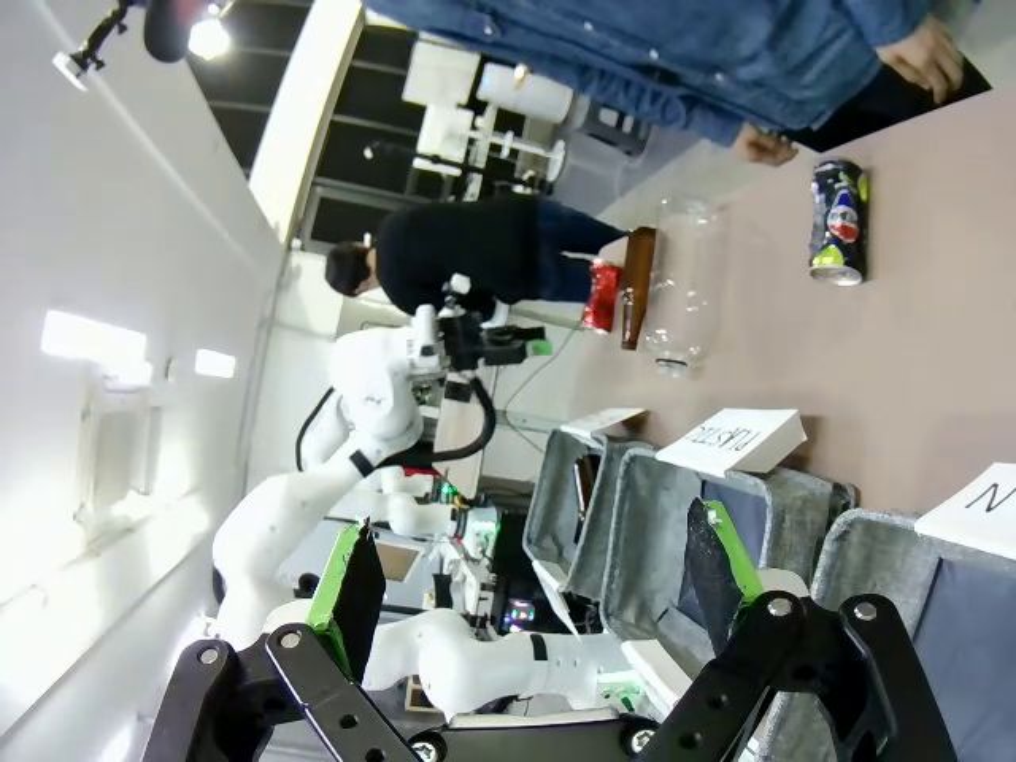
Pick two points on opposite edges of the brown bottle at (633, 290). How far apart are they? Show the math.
True size ≈ 19.7 cm
Edge pixels: (626, 350), (642, 227)
Size in pixels = √((642 - 626)² + (350 - 227)²) = 124 px
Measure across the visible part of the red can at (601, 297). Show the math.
True size ≈ 12.7 cm
Edge pixels: (596, 330), (607, 263)
Size in pixels = √((607 - 596)² + (330 - 263)²) = 68 px
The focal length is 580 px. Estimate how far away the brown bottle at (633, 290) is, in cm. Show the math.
Depth = focal length · true size / size in pixels = 580 · 19.7 / 124 = 92.1 cm
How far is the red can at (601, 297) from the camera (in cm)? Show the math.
Depth = focal length · true size / size in pixels = 580 · 12.7 / 68 = 108.3 cm
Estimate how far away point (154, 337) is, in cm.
279.3
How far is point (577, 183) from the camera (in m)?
4.452
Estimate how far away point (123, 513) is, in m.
2.603
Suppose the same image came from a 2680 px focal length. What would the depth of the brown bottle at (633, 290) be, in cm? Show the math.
Depth = focal length · true size / size in pixels = 2680 · 19.7 / 124 = 425.8 cm
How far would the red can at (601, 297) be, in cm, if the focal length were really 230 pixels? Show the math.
Depth = focal length · true size / size in pixels = 230 · 12.7 / 68 = 43.0 cm
